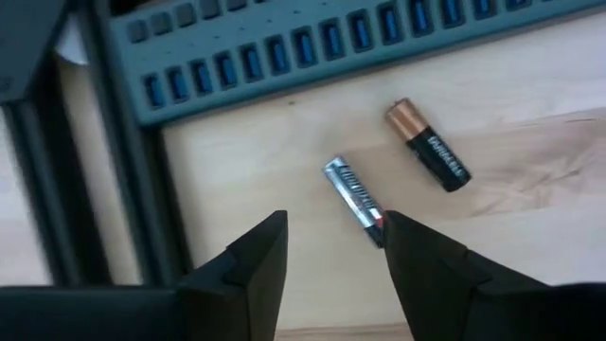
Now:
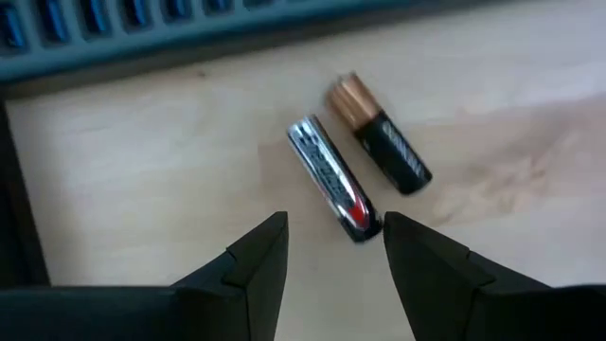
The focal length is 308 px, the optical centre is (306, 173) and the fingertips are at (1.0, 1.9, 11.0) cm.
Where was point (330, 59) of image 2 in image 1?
[391, 84]
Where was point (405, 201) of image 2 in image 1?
[448, 196]
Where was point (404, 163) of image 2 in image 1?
[446, 167]
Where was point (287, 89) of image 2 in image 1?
[355, 110]
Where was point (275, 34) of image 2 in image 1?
[346, 73]
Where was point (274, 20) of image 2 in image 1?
[346, 66]
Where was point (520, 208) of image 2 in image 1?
[556, 202]
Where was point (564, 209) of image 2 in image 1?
[602, 203]
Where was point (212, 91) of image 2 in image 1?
[298, 114]
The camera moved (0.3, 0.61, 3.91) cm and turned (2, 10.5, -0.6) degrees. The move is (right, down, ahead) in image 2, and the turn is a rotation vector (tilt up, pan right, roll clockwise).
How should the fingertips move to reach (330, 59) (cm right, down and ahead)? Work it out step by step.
Match in image 1: (391, 84)
Lens distortion: small
With the camera's turn undone = (391, 84) rotated by (-2, -10.5, 0.6) degrees = (333, 99)
Parallax in y = 99 - 59 = 40 px
Pixels from centre = 99 - 173 = -74 px
Depth = (focal length * move down - pixels from centre * move ahead) / parallax = (308 * 0.61 - (-74) * 3.91) / 40 = (187.88 - (-289.34)) / 40 = 477.22 / 40 = 11.9 cm
Right of the camera = (x - centre x) * depth / focal length = (330 - 306) * 11.9 / 308 = 0.9 cm
Down from the camera = (y - centre y) * depth / focal length = (59 - 173) * 11.9 / 308 = -4.4 cm
From the fingertips = (right, down, depth) - fingertips = (0.9, -4.4, 11.9) - (1.0, 1.9, 11.0) = (-0.1, -6.3, 0.9) cm
Between the fingers? no
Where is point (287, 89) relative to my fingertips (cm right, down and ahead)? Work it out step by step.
Match in image 1: (355, 110)
Lens distortion: small
With the camera's turn undone = (355, 110) rotated by (-2, -10.5, 0.6) degrees = (299, 122)
Parallax in y = 122 - 89 = 33 px
Pixels from centre = 122 - 173 = -51 px
Depth = (focal length * move down - pixels from centre * move ahead) / parallax = (308 * 0.61 - (-51) * 3.91) / 33 = (187.88 - (-199.41)) / 33 = 387.29 / 33 = 11.7 cm
Right of the camera = (x - centre x) * depth / focal length = (287 - 306) * 11.7 / 308 = -0.7 cm
Down from the camera = (y - centre y) * depth / focal length = (89 - 173) * 11.7 / 308 = -3.2 cm
From the fingertips = (right, down, depth) - fingertips = (-0.7, -3.2, 11.7) - (1.0, 1.9, 11.0) = (-1.7, -5.1, 0.7) cm
Between the fingers? no
